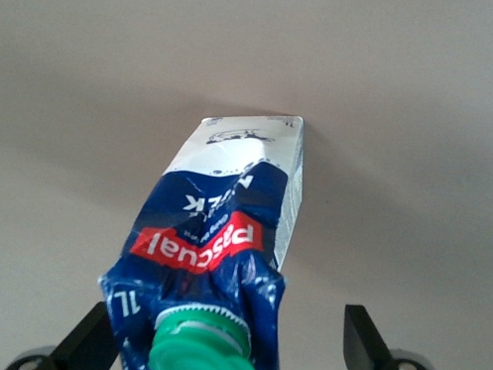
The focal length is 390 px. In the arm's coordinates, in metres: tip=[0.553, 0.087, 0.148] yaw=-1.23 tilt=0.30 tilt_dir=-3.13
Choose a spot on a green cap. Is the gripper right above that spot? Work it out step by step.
Green cap: at (201, 348)
Going straight down, the gripper lands at: (263, 176)
Gap right in the picture ≈ -0.002 m
Gap up in the picture ≈ 0.031 m (as if seen from straight overhead; perspective puts the point's pixel below the landing spot)
Picture right, in the arm's axes = (cos(yaw), sin(yaw)) = (cos(-1.23), sin(-1.23)) = (0.334, -0.942)
Picture up, in the arm's axes = (-sin(yaw), cos(yaw)) = (0.942, 0.334)
Move = gap right · picture right + gap up · picture up = -0.002 · (0.334, -0.942) + 0.031 · (0.942, 0.334) = (0.029, 0.012) m
Goal = tip + move = (0.553, 0.087) + (0.029, 0.012) = (0.582, 0.099) m
Distance to move = √(0.029² + 0.012²) = 0.031 m
Lined up (within 0.02 m)? 0.031 ≥ 0.02, so no
